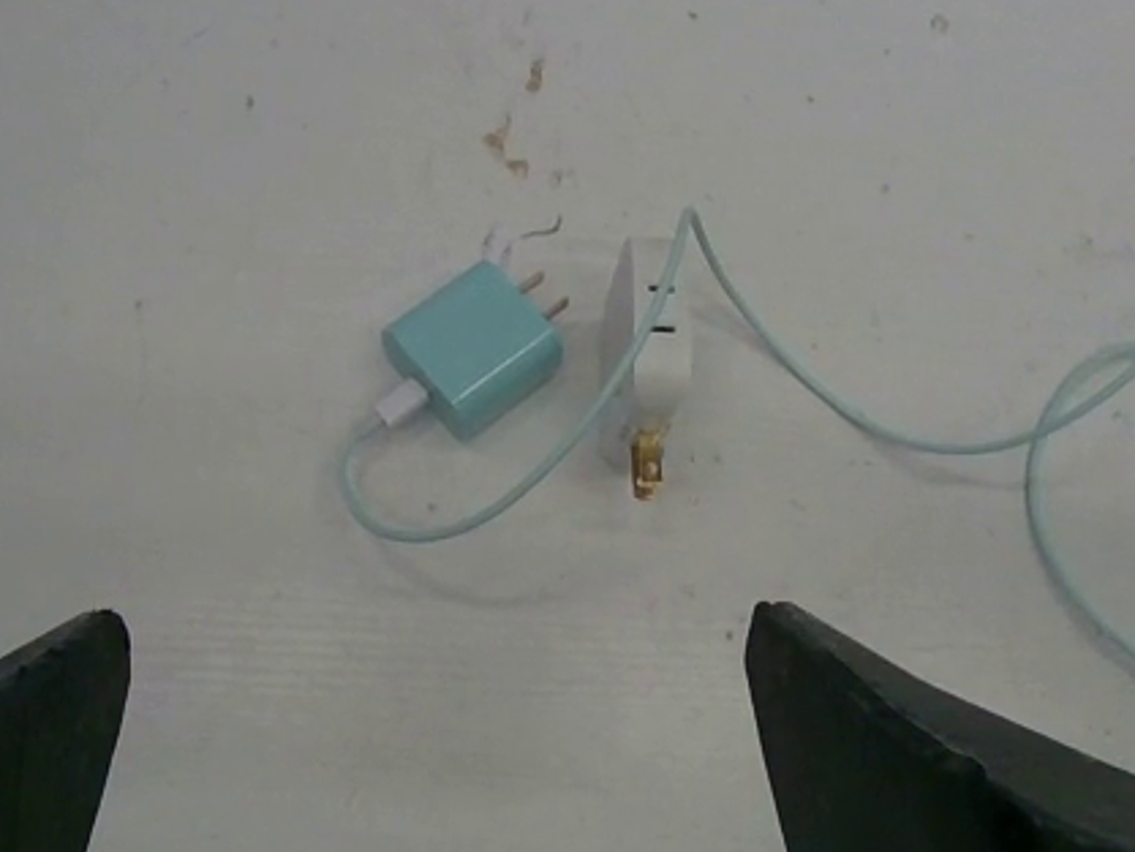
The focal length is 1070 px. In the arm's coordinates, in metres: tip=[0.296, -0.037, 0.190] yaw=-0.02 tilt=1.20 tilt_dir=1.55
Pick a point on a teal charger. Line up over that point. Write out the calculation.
Teal charger: at (474, 352)
Going straight down, the gripper lands at: (459, 745)
Offset right in the image ~ 0.005 m
Offset up in the image ~ 0.115 m
Image right, in the arm's axes = (cos(yaw), sin(yaw)) = (cos(-0.02), sin(-0.02)) = (1.000, -0.020)
Image up, in the arm's axes = (-sin(yaw), cos(yaw)) = (0.020, 1.000)
Move = offset right * image right + offset up * image up = 0.005 * (1.000, -0.020) + 0.115 * (0.020, 1.000) = (0.007, 0.115) m
Goal = tip + move = (0.296, -0.037) + (0.007, 0.115) = (0.303, 0.078) m
Length of the move = sqrt(0.007**2 + 0.115**2) = 0.115 m
Lined up already (within 0.02 m)? 0.115 >= 0.02, so no
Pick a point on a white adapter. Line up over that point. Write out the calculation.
White adapter: at (654, 355)
Going straight down, the gripper lands at: (459, 745)
Offset right in the image ~ 0.054 m
Offset up in the image ~ 0.098 m
Image right, in the arm's axes = (cos(yaw), sin(yaw)) = (cos(-0.02), sin(-0.02)) = (1.000, -0.020)
Image up, in the arm's axes = (-sin(yaw), cos(yaw)) = (0.020, 1.000)
Move = offset right * image right + offset up * image up = 0.054 * (1.000, -0.020) + 0.098 * (0.020, 1.000) = (0.056, 0.097) m
Goal = tip + move = (0.296, -0.037) + (0.056, 0.097) = (0.352, 0.060) m
Length of the move = sqrt(0.056**2 + 0.097**2) = 0.112 m
Lined up already (within 0.02 m)? 0.112 >= 0.02, so no
